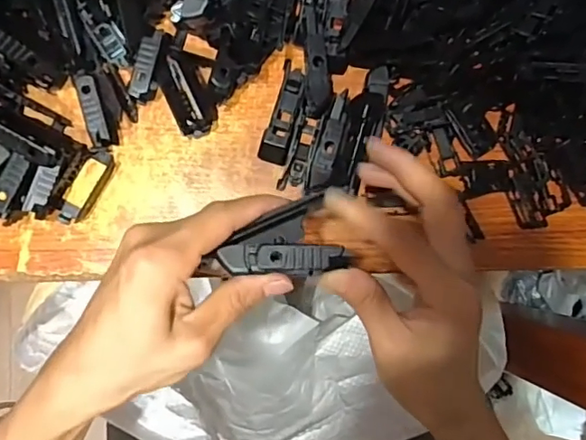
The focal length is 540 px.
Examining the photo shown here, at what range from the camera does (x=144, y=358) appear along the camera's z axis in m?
0.238

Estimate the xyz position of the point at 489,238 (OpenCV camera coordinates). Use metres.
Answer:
(0.136, 0.012, 0.363)

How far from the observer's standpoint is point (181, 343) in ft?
0.789

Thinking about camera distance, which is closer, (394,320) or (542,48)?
(394,320)

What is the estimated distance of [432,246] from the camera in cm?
26.2

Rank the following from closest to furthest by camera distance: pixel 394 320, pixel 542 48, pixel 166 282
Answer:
pixel 166 282, pixel 394 320, pixel 542 48

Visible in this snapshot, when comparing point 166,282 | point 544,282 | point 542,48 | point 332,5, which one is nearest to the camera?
point 166,282

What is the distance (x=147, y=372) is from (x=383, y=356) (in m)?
0.111

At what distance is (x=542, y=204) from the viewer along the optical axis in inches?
14.10

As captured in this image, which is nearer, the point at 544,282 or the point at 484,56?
the point at 484,56

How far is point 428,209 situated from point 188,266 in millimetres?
121

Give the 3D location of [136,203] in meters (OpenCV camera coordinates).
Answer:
(-0.102, -0.011, 0.356)

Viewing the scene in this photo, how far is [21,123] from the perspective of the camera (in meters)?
0.350

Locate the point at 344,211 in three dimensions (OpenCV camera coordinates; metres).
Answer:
(0.025, -0.004, 0.254)

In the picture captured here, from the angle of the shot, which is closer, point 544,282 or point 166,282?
point 166,282

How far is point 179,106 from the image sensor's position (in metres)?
0.351

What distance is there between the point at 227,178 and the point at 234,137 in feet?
0.090

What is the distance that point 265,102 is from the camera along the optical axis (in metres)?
0.363

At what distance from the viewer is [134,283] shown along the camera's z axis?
232mm

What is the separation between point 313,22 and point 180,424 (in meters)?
0.287

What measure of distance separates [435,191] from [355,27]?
132 mm

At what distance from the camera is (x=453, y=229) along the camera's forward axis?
0.869 ft

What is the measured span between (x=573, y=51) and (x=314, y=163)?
16.7 cm
